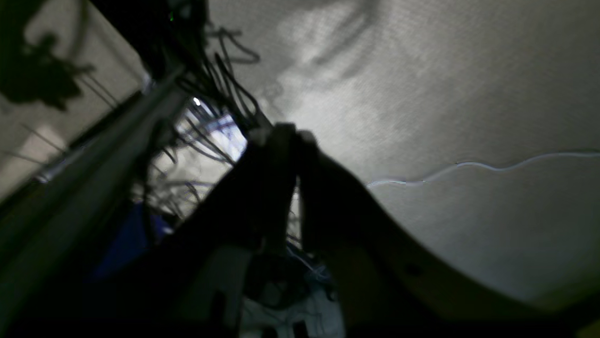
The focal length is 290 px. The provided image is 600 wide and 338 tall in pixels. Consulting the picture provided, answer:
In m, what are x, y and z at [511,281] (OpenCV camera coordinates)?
(0.821, 0.436, 1.165)

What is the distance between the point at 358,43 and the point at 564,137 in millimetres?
653

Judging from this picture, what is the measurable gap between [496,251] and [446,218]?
284 mm

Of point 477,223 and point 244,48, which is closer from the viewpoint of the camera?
point 244,48

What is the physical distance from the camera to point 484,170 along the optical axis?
85.7cm

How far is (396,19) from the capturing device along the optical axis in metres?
0.618

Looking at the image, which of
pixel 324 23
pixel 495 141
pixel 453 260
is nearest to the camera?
pixel 324 23

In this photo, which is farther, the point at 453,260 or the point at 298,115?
the point at 453,260

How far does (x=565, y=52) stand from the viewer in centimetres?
69.4

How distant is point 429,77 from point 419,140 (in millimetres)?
165

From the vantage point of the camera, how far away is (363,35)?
627mm

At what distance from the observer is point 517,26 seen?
65.1 centimetres

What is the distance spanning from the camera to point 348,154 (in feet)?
2.574

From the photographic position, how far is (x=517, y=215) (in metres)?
0.970

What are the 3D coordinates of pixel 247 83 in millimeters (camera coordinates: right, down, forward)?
(-121, -193, 654)

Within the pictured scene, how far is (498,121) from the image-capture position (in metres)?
0.776

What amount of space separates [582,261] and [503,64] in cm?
94.2

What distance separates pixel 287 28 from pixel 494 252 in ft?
3.382

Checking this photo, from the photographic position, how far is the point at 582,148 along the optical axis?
84.9cm

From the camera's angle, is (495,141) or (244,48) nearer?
(244,48)

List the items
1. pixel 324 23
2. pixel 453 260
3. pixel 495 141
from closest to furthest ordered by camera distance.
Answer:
1. pixel 324 23
2. pixel 495 141
3. pixel 453 260

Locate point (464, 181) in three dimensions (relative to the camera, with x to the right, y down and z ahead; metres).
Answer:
(0.480, 0.038, 0.875)

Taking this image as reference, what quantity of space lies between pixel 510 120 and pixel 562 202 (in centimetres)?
41.1
